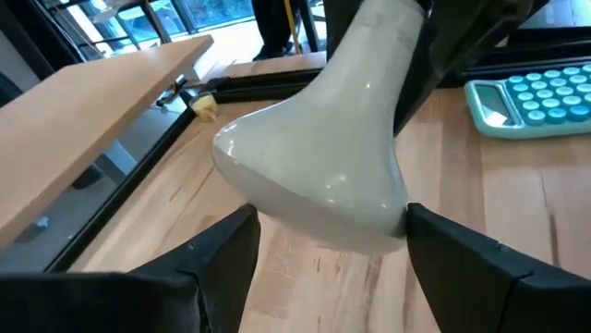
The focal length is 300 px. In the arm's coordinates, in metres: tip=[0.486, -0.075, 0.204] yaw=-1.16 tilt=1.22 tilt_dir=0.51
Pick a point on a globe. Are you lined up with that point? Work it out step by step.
Globe: pixel (314, 176)
Spot straight below the gripper: (325, 221)
Error right in the picture ≈ 0.002 m
Error up in the picture ≈ -0.001 m
Picture right, in the arm's axes = (cos(yaw), sin(yaw)) = (cos(-1.16), sin(-1.16)) = (0.399, -0.917)
Picture up, in the arm's axes = (-sin(yaw), cos(yaw)) = (0.917, 0.399)
Move = error right · picture right + error up · picture up = 0.002 · (0.399, -0.917) + (-0.001) · (0.917, 0.399) = (0.000, -0.002) m
Target = tip + move = (0.486, -0.075) + (0.000, -0.002) = (0.486, -0.077) m
Distance to move = √(0.000² + (-0.002)²) = 0.002 m
Lined up (within 0.02 m)? 0.002 < 0.02, so yes
